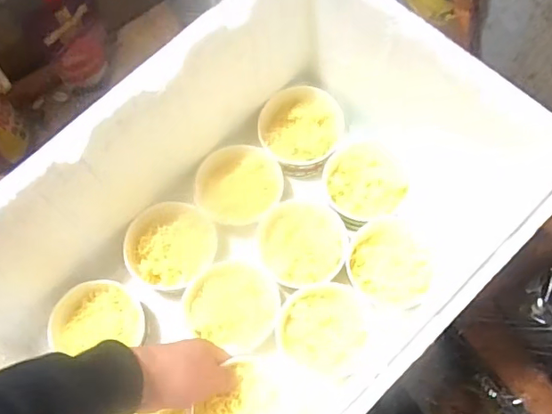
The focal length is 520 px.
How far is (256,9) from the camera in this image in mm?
521

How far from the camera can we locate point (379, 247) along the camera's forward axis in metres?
0.58

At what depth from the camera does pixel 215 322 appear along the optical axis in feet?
1.86

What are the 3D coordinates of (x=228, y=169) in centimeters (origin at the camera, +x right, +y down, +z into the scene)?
(-5.8, -4.2, 63.6)

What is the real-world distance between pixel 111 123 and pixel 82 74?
0.971 feet

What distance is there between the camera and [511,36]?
1023 mm

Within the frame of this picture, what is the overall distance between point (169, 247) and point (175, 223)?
0.095ft

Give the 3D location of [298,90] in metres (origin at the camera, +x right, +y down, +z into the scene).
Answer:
(0.027, -0.139, 0.659)

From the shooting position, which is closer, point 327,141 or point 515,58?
point 327,141

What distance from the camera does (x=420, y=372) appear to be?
1109 millimetres

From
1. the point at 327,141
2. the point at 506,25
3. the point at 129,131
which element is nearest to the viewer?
the point at 129,131

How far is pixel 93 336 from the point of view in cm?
56.3

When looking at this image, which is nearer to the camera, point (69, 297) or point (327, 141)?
point (69, 297)

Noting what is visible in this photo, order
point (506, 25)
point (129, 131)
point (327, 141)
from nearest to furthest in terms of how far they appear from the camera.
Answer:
point (129, 131)
point (327, 141)
point (506, 25)

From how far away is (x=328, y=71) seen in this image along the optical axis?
2.062 ft

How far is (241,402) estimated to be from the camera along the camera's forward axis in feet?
1.59

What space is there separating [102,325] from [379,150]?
1.244 feet

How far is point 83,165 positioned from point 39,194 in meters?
0.05

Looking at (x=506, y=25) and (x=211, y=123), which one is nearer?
(x=211, y=123)

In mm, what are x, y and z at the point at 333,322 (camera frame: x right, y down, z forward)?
(64, 131, 566)

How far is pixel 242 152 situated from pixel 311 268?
0.16m

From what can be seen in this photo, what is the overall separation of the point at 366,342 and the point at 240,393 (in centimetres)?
16.5

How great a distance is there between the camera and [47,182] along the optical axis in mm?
463
